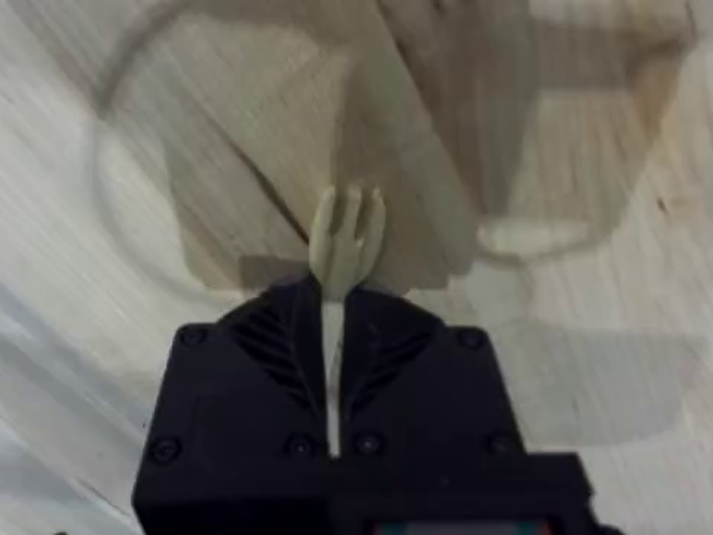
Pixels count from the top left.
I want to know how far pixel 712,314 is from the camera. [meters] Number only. 0.220
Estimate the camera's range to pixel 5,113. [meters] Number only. 0.165
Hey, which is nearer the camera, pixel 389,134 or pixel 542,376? pixel 389,134
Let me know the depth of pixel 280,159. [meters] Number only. 0.177
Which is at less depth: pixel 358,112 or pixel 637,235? pixel 358,112
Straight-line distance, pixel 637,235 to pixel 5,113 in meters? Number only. 0.217
